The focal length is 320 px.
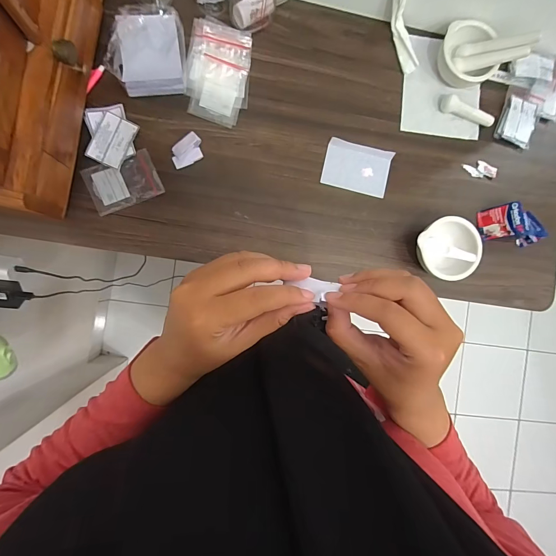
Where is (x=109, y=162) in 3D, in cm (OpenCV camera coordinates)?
(-24.9, -17.0, 47.6)

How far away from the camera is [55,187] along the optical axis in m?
0.423

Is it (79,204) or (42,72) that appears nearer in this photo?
(42,72)

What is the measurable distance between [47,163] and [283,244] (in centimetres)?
33.0

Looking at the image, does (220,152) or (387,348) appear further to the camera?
(220,152)

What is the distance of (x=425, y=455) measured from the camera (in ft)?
0.721

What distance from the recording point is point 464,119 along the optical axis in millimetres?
555

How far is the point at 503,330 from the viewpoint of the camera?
4.642 ft

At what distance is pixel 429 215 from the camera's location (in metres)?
0.537

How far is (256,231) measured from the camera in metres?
0.519

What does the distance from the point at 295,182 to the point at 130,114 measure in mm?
270

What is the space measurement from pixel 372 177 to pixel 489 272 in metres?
0.261

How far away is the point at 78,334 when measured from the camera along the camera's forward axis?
924mm

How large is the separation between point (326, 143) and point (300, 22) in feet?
0.656

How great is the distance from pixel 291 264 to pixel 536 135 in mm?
637

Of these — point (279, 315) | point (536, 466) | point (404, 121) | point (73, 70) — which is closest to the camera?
point (279, 315)

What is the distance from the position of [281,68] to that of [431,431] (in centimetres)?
54.5

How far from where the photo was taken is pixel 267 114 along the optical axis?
0.521 m

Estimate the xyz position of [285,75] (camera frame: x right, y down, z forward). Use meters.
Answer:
(0.012, -0.329, 0.523)

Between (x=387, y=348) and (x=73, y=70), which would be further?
(x=73, y=70)

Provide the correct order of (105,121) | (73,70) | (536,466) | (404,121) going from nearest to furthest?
(73,70)
(105,121)
(404,121)
(536,466)

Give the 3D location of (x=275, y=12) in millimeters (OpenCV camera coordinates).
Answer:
(-4, -426, 517)

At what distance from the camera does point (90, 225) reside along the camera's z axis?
0.476 meters
